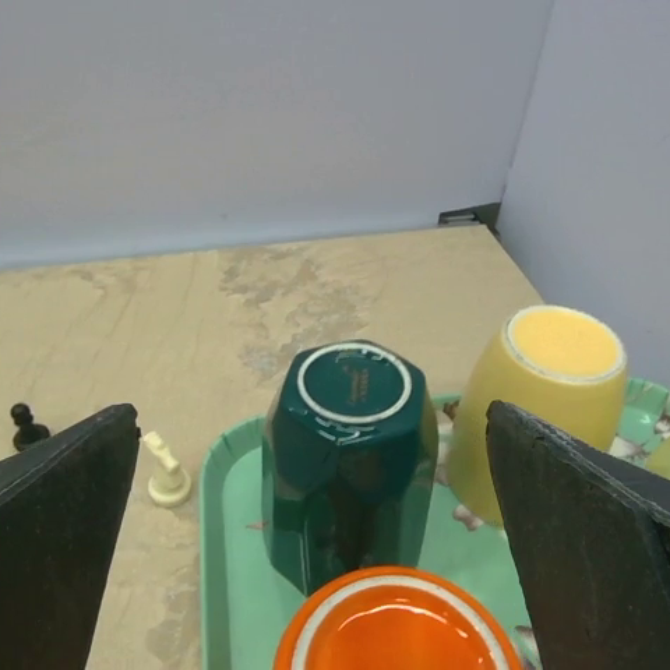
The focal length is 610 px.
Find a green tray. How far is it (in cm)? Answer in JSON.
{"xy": [251, 600], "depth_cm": 29.3}
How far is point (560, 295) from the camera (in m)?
0.514
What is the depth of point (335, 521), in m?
0.252
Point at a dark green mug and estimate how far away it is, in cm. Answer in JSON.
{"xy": [349, 440], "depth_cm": 23.1}
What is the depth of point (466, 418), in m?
0.317
